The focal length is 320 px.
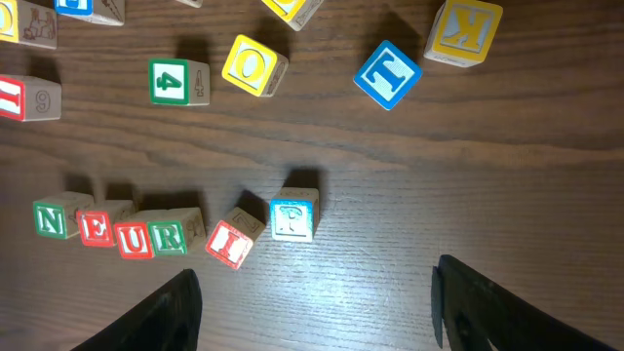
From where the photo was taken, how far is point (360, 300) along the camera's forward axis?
10.14 inches

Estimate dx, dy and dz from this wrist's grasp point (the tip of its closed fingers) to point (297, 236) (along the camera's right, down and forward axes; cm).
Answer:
(-0.8, 0.9, 12.7)

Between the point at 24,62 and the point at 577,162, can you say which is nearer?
the point at 577,162

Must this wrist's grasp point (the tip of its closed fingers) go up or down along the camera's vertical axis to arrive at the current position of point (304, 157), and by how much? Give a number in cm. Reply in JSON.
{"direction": "up", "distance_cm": 4.7}

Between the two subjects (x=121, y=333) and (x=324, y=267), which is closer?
(x=121, y=333)

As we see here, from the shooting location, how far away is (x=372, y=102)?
0.221 m

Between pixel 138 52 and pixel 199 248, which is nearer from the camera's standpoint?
pixel 138 52

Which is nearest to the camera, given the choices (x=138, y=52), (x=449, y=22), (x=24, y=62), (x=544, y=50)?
(x=449, y=22)

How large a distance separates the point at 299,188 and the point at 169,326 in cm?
17.0

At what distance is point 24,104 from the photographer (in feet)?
0.783

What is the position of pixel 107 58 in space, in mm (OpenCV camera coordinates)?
(-160, -92, 250)

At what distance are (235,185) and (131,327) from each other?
194 millimetres

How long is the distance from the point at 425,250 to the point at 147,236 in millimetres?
214

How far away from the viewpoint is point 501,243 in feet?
0.742

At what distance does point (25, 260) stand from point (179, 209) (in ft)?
0.635

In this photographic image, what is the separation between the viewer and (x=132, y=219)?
0.252 metres

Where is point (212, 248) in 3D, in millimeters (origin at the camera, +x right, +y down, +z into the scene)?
(-72, 56, 236)

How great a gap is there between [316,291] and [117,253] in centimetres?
18.8

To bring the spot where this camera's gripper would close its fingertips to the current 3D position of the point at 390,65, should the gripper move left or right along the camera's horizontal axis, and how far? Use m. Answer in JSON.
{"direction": "right", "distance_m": 0.048}

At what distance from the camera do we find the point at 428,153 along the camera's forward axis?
0.728 feet

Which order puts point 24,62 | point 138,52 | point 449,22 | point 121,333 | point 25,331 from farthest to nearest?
point 25,331 > point 24,62 > point 138,52 > point 449,22 > point 121,333

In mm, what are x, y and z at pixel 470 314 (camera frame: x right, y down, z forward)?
(39, 34, 76)

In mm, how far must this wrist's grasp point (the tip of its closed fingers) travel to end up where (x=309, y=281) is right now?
176

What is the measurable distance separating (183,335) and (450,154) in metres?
0.197

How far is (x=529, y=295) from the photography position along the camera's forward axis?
23.1cm

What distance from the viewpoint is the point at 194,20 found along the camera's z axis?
0.757 feet

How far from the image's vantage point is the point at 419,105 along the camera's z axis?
8.50 inches
